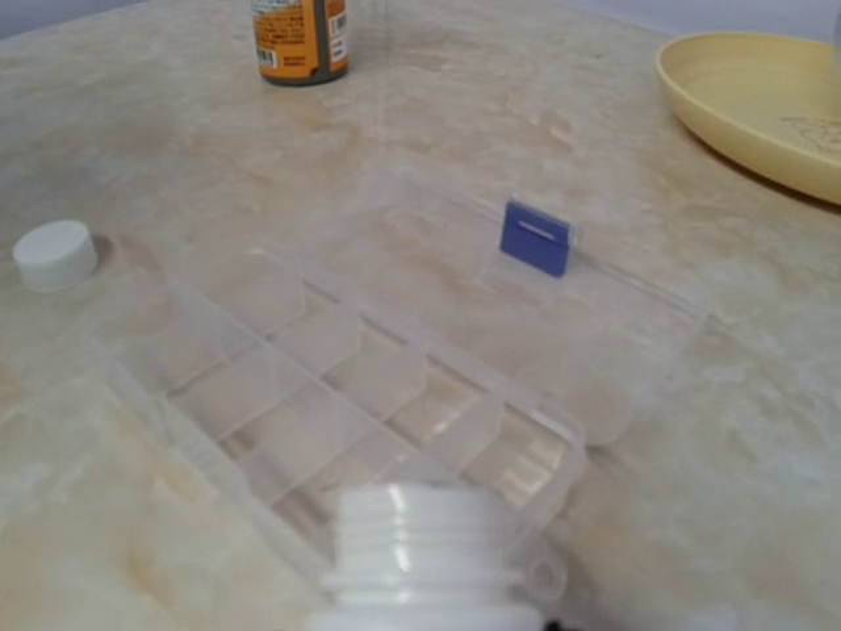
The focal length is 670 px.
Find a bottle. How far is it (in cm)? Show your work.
Location: (298, 33)
Opposite edges: (256, 42), (346, 42)
Apparent span = 346 − 256 = 90 px
Physical span ≈ 5.0 cm
Distance from the camera = focal length × physical span ÷ apparent span = 670 × 5.0 ÷ 90 = 37.2 cm
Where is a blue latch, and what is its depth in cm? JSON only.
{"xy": [535, 237], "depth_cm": 21.9}
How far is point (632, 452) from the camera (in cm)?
16.3
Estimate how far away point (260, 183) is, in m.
0.274
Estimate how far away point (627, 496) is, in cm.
15.3
